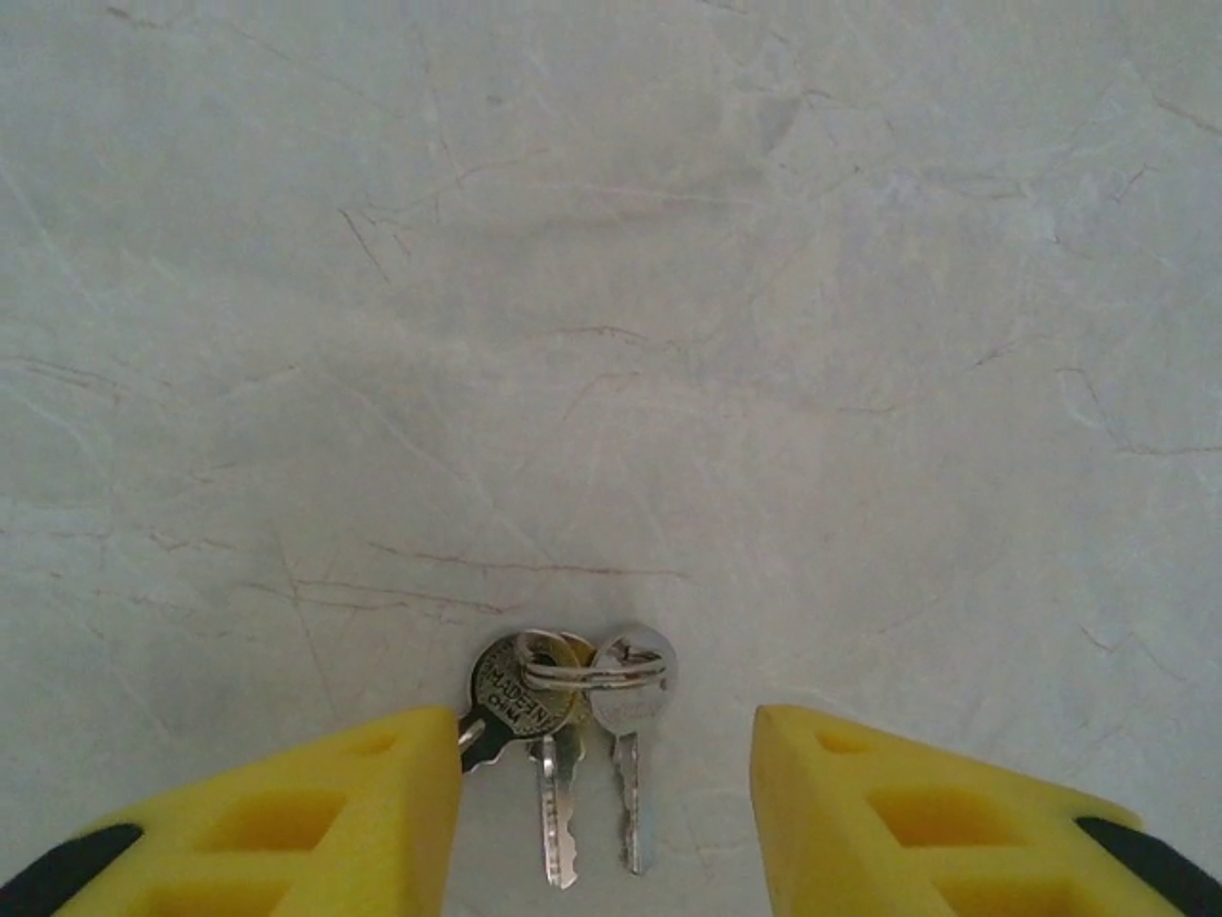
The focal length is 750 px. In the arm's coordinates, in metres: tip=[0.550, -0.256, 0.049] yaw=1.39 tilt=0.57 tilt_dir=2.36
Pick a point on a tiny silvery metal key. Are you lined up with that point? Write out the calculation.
Tiny silvery metal key: pixel (625, 715)
Going straight down, the gripper lands at: (563, 703)
Error right in the image ≈ 0.011 m
Error up in the image ≈ -0.003 m
Image right, in the arm's axes = (cos(yaw), sin(yaw)) = (cos(1.39), sin(1.39)) = (0.180, 0.984)
Image up, in the arm's axes = (-sin(yaw), cos(yaw)) = (-0.984, 0.180)
Move = error right · image right + error up · image up = 0.011 · (0.180, 0.984) + (-0.003) · (-0.984, 0.180) = (0.005, 0.010) m
Target = tip + move = (0.550, -0.256) + (0.005, 0.010) = (0.555, -0.246) m
Length of the move = √(0.005² + 0.010²) = 0.011 m
Lined up (within 0.02 m)? 0.011 < 0.02, so yes
